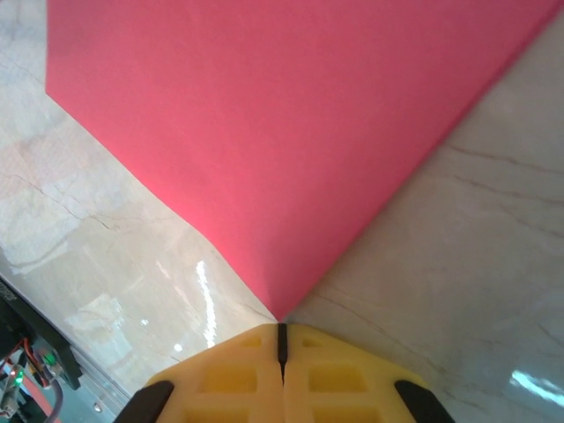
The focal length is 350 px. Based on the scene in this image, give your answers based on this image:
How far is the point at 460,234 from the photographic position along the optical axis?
0.06m

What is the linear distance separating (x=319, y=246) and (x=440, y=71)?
3.9cm

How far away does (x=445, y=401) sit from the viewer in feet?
0.24

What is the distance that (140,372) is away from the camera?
19.7 cm

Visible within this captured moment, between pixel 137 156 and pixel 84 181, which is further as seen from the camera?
pixel 84 181

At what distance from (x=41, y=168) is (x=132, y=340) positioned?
0.09m

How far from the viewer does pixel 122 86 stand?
0.09m

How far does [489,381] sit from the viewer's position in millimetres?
64

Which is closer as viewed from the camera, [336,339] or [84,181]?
[336,339]

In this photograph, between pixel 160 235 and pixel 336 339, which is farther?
pixel 160 235

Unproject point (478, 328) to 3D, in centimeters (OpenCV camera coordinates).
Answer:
(3.5, 2.0, 6.0)

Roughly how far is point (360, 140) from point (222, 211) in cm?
4.2

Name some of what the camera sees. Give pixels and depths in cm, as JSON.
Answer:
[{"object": "sheet", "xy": [282, 132], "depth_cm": 6.6}]

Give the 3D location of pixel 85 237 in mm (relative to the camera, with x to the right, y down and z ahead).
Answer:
(-84, 11, 151)

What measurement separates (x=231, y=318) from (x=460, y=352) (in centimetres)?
6.6

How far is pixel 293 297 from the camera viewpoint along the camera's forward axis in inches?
3.35

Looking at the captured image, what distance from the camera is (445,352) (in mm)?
67

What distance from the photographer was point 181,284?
0.385 feet
